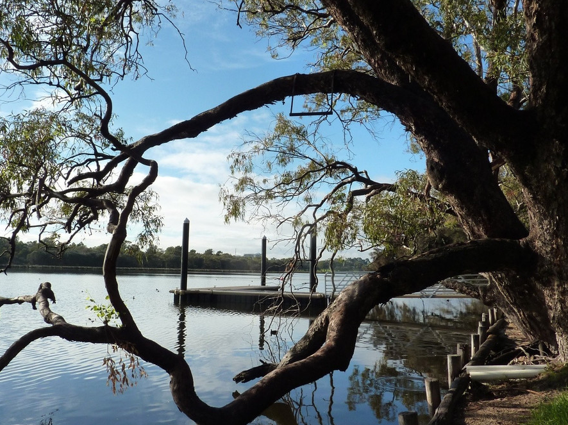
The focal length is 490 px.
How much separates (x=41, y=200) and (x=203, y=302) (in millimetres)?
16985

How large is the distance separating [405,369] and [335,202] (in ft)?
12.4

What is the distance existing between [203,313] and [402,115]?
50.6 ft

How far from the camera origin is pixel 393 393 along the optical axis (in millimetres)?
8174

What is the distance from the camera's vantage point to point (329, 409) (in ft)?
24.6

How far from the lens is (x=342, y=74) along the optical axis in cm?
507

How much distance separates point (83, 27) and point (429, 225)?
6.26 metres

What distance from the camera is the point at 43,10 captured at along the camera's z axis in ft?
16.1

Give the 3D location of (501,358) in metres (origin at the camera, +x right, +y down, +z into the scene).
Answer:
(3.44, 2.30, 7.91)

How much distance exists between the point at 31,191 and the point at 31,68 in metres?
1.27

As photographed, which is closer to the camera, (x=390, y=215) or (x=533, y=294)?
(x=533, y=294)

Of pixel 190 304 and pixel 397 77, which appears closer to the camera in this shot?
pixel 397 77

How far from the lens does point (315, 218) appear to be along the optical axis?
8473mm

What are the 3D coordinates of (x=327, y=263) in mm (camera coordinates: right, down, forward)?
(776, 926, 8877)

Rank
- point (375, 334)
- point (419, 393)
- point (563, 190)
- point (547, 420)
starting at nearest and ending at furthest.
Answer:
1. point (547, 420)
2. point (563, 190)
3. point (419, 393)
4. point (375, 334)

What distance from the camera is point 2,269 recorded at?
558 centimetres

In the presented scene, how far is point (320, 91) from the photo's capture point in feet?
17.1

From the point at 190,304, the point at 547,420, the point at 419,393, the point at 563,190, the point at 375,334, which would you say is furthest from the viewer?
the point at 190,304

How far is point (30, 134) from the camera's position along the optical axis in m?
5.46

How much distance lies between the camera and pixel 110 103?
4864mm

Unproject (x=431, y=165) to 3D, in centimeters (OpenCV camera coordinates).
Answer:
(154, -49, 523)

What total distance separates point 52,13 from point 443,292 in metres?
19.6
